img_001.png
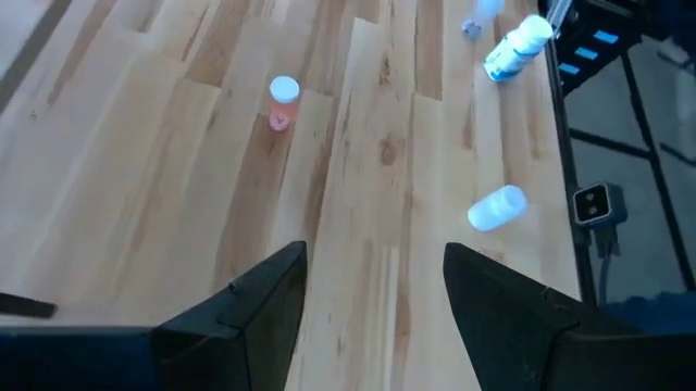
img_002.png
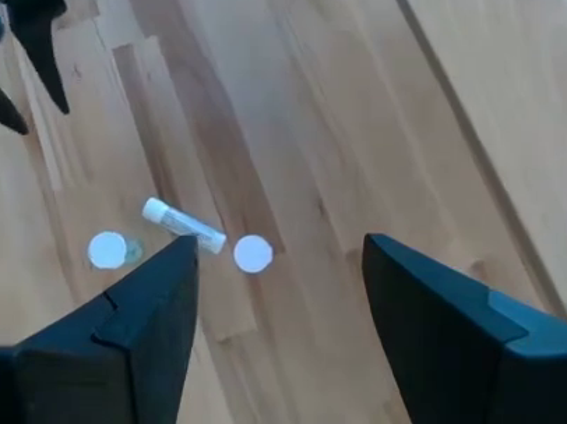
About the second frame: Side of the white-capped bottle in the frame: left.
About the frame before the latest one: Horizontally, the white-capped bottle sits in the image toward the right.
